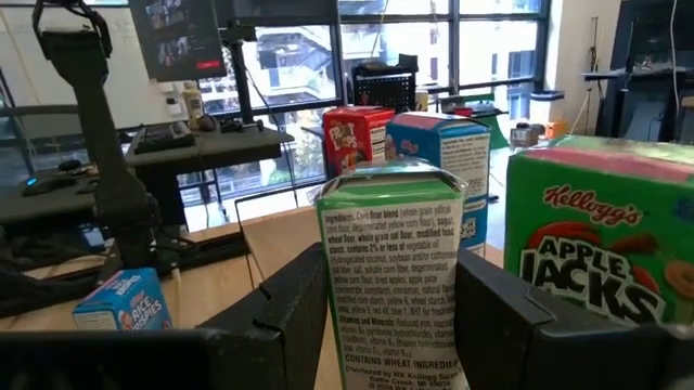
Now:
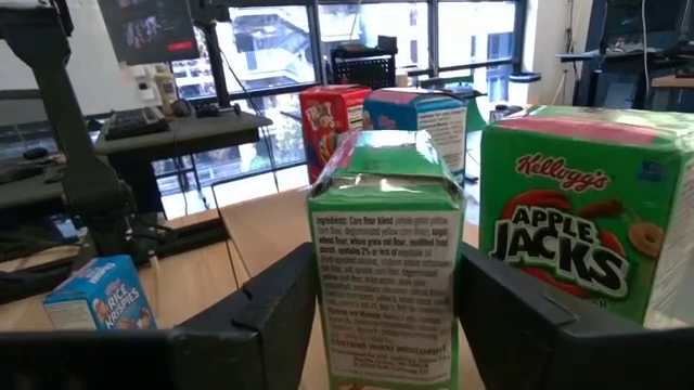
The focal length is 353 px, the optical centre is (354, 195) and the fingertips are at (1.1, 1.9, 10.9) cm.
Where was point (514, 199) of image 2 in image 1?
[541, 230]
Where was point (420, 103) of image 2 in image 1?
[443, 129]
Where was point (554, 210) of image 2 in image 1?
[583, 243]
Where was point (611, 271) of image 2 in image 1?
[645, 309]
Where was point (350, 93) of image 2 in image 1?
[373, 115]
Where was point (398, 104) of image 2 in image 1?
[421, 129]
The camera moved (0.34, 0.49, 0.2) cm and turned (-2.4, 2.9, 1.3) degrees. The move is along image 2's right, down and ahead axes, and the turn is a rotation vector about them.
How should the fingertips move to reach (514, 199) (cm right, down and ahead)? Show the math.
Match in image 1: (541, 230)
Lens distortion: small, but the point shifts too little to triangulate reliably
Depth: about 15.5 cm
Right of the camera = (x - centre x) * depth / focal length = (514 - 354) * 15.5 / 353 = 7.0 cm
Down from the camera = (y - centre y) * depth / focal length = (199 - 195) * 15.5 / 353 = 0.2 cm
From the fingertips = (right, down, depth) - fingertips = (7.0, 0.2, 15.5) - (1.1, 1.9, 10.9) = (5.9, -1.7, 4.6) cm
Would closing now pinch that exact spot? no
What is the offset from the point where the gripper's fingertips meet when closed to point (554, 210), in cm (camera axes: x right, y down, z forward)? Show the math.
Match in image 1: (583, 243)
Lens distortion: small
With the camera's turn undone = (583, 243) rotated by (2.4, -2.9, -1.3) degrees = (558, 222)
Disparity in y = 222 - 210 = 12 px
Pixels from centre = 222 - 195 = 27 px
Depth = (focal length * move down - pixels from centre * move ahead) / disparity = (353 * 0.49 - 27 * 0.2) / 12 = (172.97 - 5.4) / 12 = 167.57 / 12 = 14.0 cm
Right of the camera = (x - centre x) * depth / focal length = (554 - 354) * 14.0 / 353 = 7.9 cm
Down from the camera = (y - centre y) * depth / focal length = (210 - 195) * 14.0 / 353 = 0.6 cm
From the fingertips = (right, down, depth) - fingertips = (7.9, 0.6, 14.0) - (1.1, 1.9, 10.9) = (6.8, -1.3, 3.1) cm
Would closing now pinch that exact spot? no
